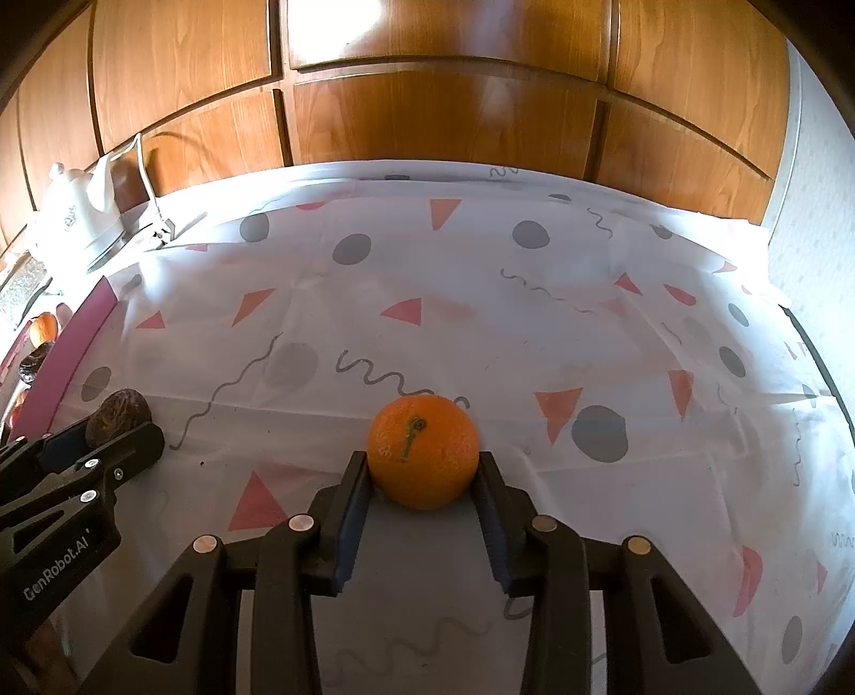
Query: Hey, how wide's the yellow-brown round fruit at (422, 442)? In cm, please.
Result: 3.7 centimeters
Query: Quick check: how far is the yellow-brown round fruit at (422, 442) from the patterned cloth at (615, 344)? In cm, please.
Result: 14.1 centimeters
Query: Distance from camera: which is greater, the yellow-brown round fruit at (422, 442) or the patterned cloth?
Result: the patterned cloth
